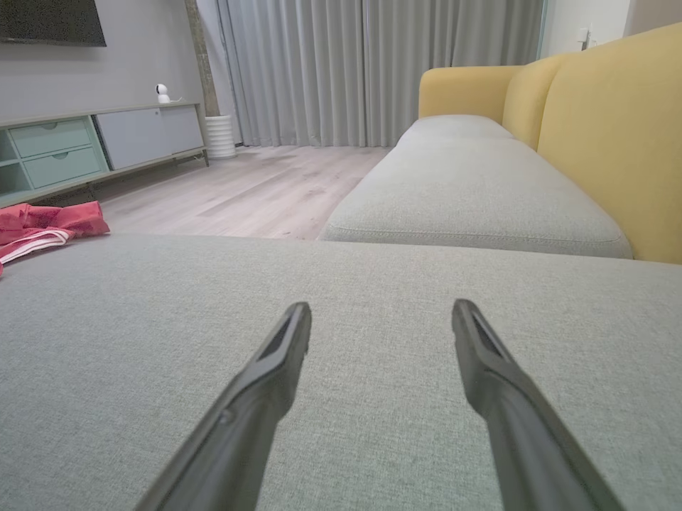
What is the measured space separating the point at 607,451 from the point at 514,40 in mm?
3793

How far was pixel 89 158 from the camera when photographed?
215.1 centimetres

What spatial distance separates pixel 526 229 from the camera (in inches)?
22.05

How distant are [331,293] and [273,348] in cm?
23.9

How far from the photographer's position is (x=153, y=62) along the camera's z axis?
2.952m

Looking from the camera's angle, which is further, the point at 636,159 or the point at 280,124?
the point at 280,124

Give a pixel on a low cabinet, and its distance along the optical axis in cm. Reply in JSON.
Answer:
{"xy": [49, 148], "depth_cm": 194.8}

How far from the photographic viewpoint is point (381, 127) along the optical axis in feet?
12.076

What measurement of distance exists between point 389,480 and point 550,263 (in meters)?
0.318

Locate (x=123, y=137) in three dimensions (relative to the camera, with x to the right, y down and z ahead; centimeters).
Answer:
(-133.9, -72.6, 233.3)

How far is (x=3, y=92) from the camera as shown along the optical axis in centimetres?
202.3

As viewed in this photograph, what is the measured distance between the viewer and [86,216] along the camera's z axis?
22.55 inches

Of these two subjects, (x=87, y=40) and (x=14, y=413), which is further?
(x=87, y=40)

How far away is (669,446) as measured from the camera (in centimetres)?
16.4

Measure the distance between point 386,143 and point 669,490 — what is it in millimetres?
3812

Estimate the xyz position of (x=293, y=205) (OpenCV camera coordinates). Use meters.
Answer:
(-0.251, -0.267, 1.953)

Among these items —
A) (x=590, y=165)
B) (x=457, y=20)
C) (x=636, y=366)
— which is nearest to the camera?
(x=636, y=366)

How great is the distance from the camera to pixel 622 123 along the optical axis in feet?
2.183
